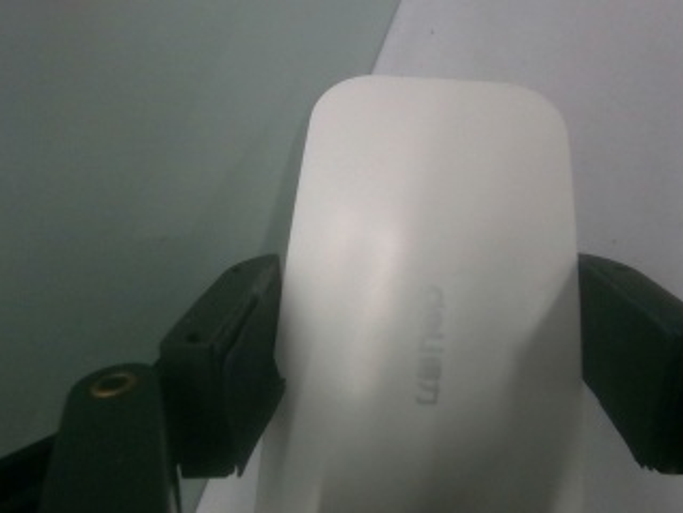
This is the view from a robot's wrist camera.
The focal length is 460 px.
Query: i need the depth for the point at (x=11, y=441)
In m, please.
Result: 0.128 m
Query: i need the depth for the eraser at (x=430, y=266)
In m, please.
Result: 0.086 m
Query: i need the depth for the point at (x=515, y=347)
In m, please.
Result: 0.082 m
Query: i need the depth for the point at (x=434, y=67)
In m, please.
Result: 0.142 m
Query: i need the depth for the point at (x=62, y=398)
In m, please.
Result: 0.130 m
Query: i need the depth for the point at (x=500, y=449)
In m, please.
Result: 0.079 m
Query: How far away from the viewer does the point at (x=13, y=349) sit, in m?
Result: 0.134 m
